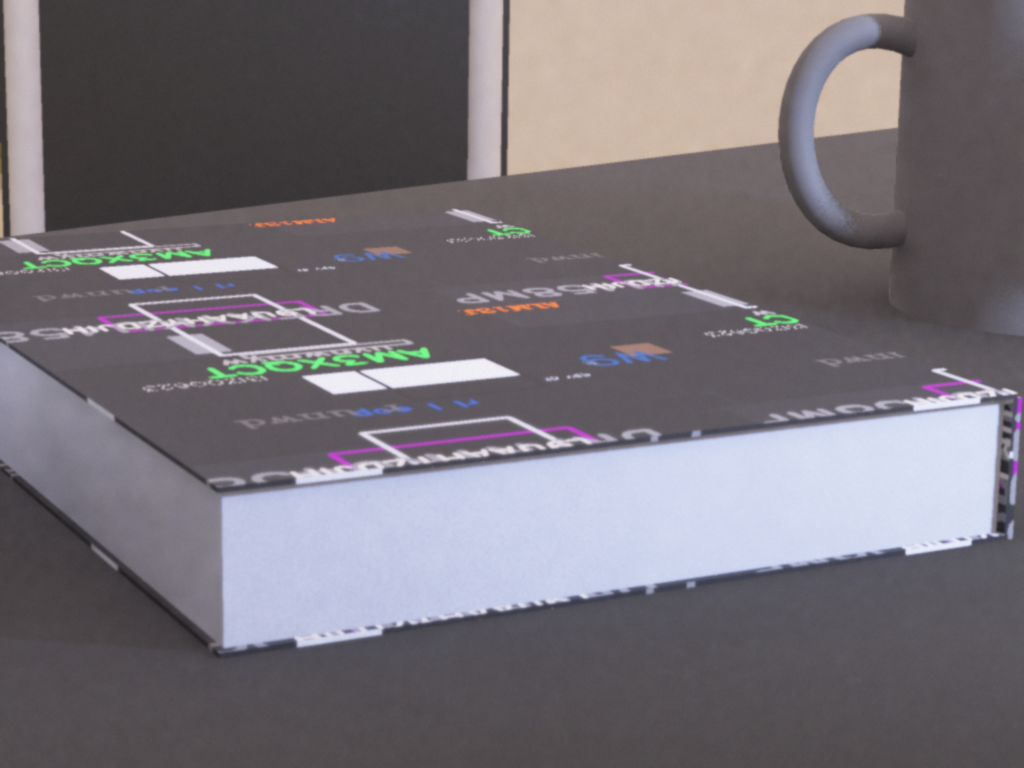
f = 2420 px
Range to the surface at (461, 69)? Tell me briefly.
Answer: About 202.0 cm from the camera.
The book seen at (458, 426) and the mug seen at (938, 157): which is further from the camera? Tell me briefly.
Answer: The more distant is the mug.
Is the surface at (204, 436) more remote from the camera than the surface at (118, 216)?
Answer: no
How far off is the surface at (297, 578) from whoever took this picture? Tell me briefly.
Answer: Somewhere near 40.1 cm.
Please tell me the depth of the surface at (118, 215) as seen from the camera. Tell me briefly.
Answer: It's about 200.8 cm away.
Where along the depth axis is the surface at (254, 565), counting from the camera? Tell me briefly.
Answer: It's 39.7 cm away.
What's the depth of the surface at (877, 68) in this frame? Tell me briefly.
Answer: I'd say 344.1 cm.
